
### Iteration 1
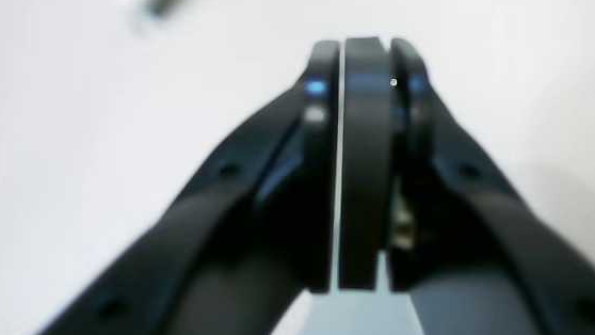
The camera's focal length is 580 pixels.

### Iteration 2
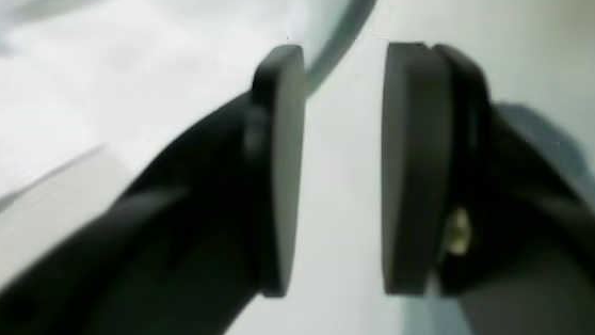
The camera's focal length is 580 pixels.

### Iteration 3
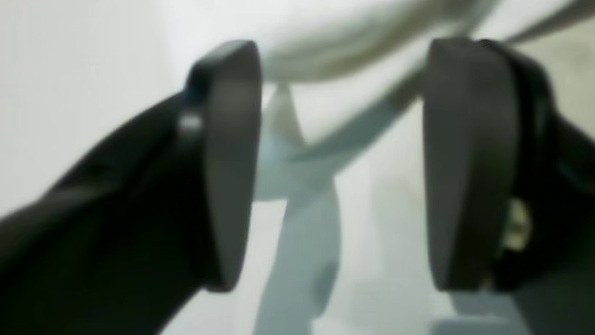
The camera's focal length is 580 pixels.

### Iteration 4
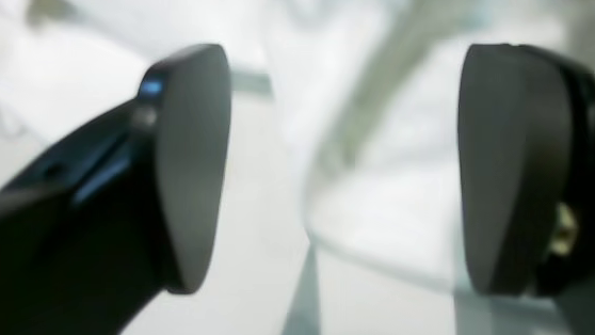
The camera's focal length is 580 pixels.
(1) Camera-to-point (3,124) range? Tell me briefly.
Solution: Roughly 23.5 centimetres.
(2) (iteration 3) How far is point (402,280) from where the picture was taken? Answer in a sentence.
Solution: It's 14.5 centimetres away.
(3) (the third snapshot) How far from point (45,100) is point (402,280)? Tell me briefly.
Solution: roughly 11.0 centimetres
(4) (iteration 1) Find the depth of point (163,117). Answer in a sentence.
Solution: I'd estimate 19.3 centimetres.
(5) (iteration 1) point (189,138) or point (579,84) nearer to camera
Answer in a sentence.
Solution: It's point (579,84).
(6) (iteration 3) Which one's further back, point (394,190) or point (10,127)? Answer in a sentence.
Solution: Point (10,127) is deeper.
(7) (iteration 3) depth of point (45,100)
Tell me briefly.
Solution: Around 17.0 centimetres.
